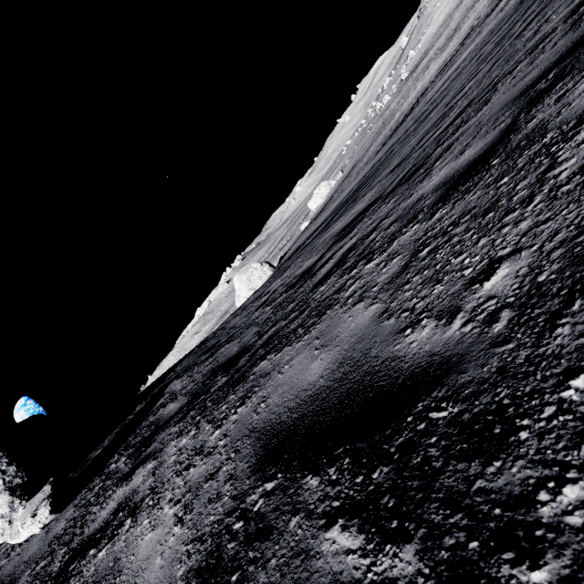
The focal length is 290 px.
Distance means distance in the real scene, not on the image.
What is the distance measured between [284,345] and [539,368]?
247 cm

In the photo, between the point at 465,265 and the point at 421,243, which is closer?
the point at 465,265

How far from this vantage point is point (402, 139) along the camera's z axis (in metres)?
13.7

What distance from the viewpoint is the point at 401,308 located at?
1.71 meters

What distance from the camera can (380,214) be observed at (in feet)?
14.6

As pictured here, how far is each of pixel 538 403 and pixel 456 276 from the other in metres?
0.86

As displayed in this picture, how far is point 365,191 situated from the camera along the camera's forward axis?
33.4 ft

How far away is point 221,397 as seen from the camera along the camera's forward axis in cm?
342

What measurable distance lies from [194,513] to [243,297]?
28.1 metres

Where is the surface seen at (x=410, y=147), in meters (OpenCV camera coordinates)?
(3.51, -4.29, 8.66)

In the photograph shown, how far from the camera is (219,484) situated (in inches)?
71.5

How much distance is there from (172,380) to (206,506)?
818 cm

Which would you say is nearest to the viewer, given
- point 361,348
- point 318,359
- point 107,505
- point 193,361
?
point 361,348

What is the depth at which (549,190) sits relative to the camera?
4.55 ft

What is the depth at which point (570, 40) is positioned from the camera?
3066mm

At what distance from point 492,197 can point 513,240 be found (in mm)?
658

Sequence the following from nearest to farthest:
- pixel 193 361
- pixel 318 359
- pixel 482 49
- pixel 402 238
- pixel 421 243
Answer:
pixel 318 359, pixel 421 243, pixel 402 238, pixel 193 361, pixel 482 49

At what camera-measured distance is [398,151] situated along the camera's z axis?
10.7 metres

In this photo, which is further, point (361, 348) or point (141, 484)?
point (141, 484)

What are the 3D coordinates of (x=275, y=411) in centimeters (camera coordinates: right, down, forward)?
(-11, 81, 198)

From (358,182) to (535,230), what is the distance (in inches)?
786

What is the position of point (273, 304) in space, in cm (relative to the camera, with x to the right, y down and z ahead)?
(-43, 28, 666)

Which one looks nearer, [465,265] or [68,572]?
[465,265]
